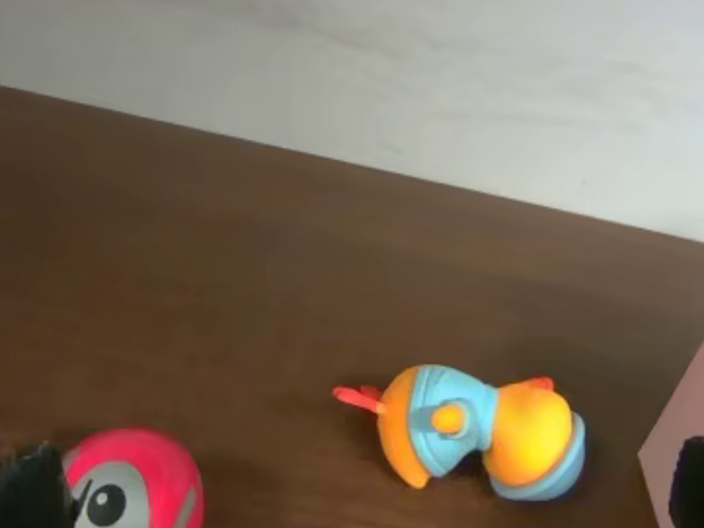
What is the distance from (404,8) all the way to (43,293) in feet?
1.210

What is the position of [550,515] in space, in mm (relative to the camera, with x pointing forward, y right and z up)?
(304, 96, -122)

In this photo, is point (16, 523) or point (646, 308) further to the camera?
point (646, 308)

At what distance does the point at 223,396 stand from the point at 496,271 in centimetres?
24.5

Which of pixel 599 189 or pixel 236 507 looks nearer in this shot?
pixel 236 507

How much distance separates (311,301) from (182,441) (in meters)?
0.139

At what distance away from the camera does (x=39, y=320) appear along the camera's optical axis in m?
0.365

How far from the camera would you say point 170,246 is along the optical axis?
451 millimetres

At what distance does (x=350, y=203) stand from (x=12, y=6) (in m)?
0.377

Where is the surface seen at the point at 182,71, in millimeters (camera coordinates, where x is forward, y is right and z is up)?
(607, -162, 185)

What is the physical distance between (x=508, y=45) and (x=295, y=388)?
0.366 metres

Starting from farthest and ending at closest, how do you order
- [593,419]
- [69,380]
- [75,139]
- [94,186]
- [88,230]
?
[75,139]
[94,186]
[88,230]
[593,419]
[69,380]

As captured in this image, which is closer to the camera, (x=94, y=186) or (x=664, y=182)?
(x=94, y=186)

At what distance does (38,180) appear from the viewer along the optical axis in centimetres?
50.2

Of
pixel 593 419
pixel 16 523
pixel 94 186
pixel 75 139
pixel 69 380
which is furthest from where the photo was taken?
pixel 75 139

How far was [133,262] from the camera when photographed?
1.403 feet

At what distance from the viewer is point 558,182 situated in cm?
59.9

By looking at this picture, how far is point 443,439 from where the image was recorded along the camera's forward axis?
284 millimetres

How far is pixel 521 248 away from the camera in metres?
0.530

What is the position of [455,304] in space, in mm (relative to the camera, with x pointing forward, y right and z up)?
(446, 73, -29)

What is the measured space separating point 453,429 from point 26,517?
0.218m

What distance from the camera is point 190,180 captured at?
1.781 ft

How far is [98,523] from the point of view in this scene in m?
0.209
